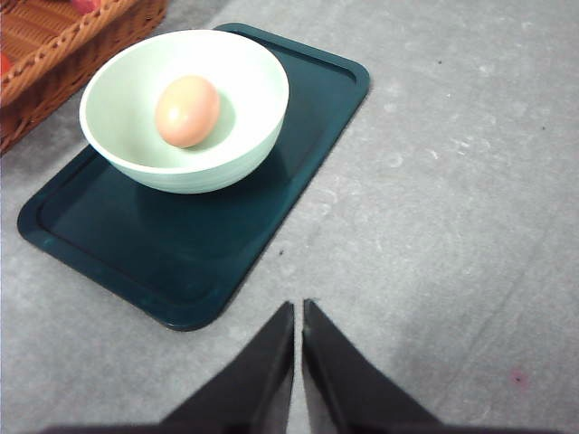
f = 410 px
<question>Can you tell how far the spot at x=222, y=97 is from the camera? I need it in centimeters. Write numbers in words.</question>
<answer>Thirty-two centimetres.</answer>
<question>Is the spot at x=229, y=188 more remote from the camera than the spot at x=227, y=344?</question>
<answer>Yes.</answer>
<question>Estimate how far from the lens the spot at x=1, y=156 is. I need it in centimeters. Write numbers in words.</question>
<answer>Thirty-two centimetres.</answer>
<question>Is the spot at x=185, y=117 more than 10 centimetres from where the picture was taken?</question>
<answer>Yes.</answer>
